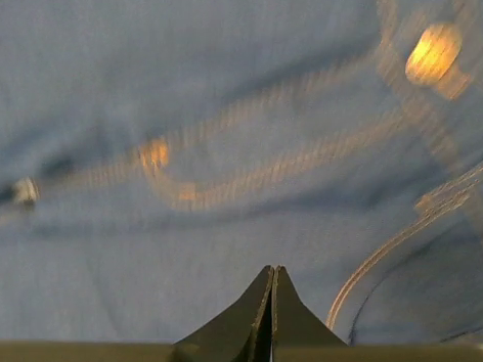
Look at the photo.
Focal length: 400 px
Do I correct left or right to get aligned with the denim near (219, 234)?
left
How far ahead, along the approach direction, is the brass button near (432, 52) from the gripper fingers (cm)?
13
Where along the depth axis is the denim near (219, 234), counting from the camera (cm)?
27
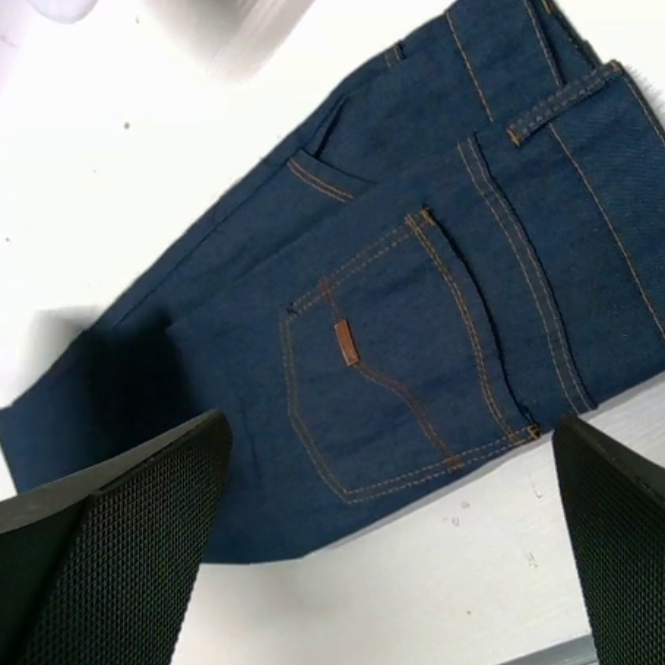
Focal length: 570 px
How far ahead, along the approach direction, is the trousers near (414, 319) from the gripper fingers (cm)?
15
